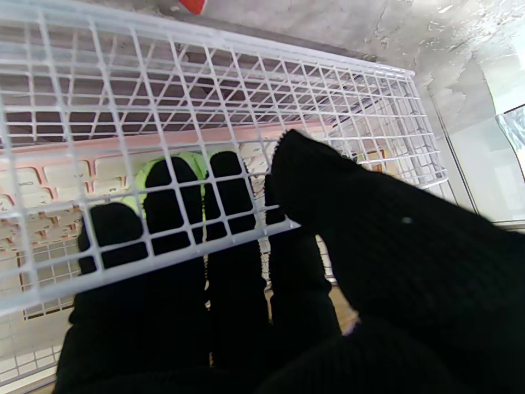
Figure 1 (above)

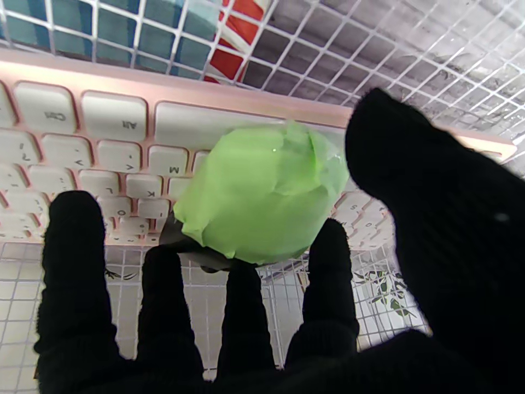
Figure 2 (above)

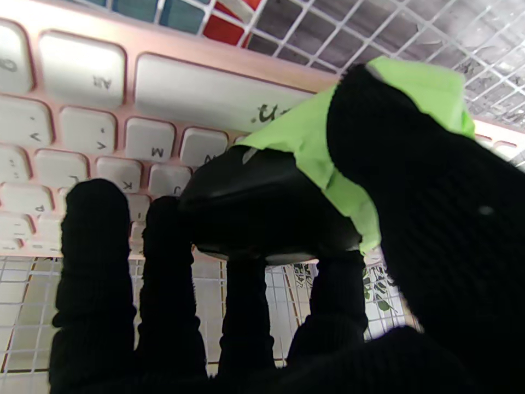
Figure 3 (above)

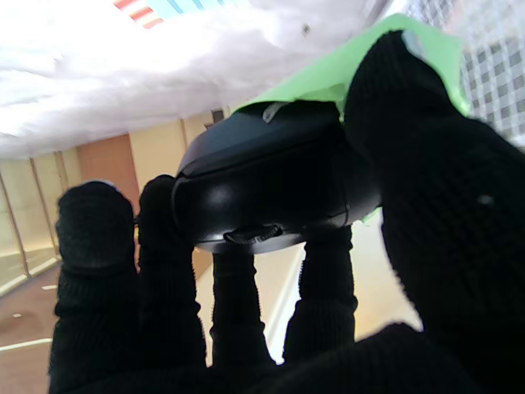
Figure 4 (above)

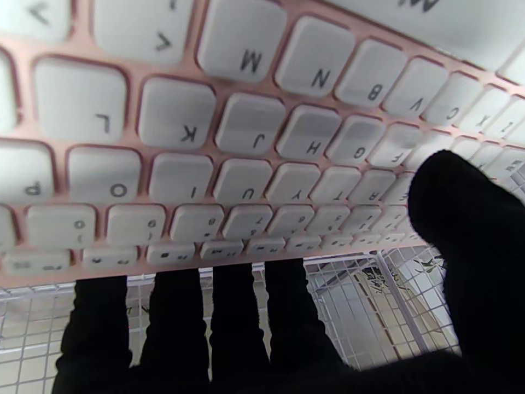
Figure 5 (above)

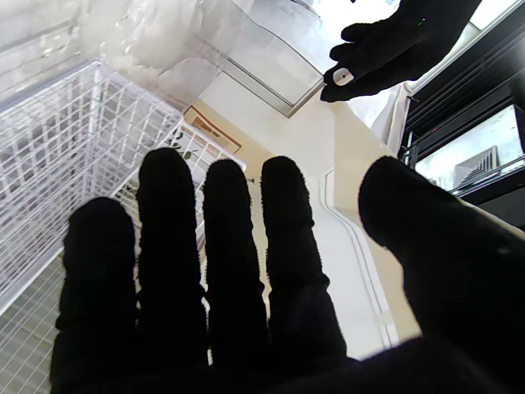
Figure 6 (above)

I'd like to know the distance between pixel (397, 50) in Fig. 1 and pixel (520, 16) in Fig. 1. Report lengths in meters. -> 0.097 m
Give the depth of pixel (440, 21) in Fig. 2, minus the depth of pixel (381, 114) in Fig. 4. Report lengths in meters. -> 0.061 m
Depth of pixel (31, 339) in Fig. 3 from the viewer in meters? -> 0.305 m
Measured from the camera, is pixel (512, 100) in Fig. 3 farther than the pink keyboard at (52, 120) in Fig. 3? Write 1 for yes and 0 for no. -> 1
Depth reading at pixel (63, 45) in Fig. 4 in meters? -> 0.266 m
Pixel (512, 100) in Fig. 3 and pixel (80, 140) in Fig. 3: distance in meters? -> 0.210 m
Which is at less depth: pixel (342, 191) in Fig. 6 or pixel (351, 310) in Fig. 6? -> pixel (351, 310) in Fig. 6
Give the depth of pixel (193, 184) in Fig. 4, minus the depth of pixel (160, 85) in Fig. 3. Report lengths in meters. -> 0.021 m
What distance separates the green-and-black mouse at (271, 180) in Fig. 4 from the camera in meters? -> 0.099 m
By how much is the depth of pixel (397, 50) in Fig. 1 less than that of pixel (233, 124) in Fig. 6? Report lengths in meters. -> 0.604 m
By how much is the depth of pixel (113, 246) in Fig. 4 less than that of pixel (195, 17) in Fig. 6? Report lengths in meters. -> 0.279 m
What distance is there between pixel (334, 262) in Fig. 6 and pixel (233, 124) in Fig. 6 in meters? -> 0.444 m
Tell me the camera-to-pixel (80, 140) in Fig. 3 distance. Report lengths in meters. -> 0.098 m
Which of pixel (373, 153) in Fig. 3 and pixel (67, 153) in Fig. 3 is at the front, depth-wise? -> pixel (373, 153) in Fig. 3
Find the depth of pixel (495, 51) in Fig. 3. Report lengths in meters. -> 0.135 m
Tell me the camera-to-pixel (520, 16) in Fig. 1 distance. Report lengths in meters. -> 0.218 m
